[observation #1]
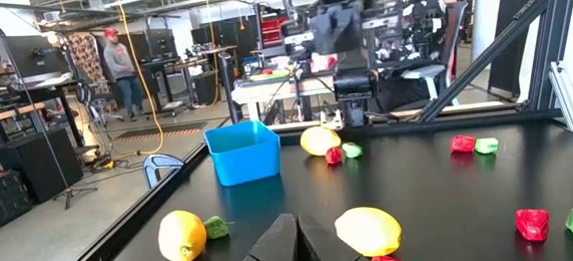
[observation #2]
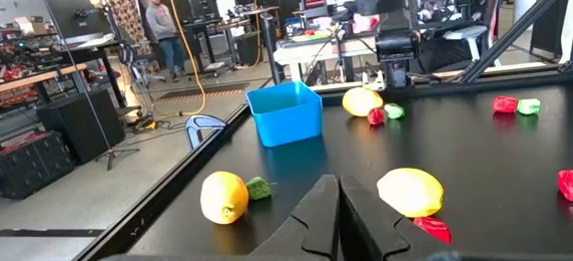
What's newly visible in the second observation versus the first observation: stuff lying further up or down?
down
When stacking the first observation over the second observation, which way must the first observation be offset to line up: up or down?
up
